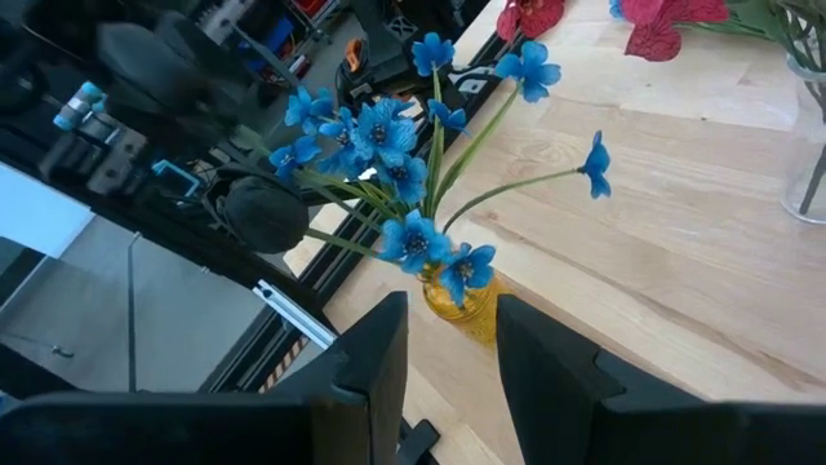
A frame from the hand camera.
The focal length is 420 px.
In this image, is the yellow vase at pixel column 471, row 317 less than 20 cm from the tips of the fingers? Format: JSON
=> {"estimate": false}
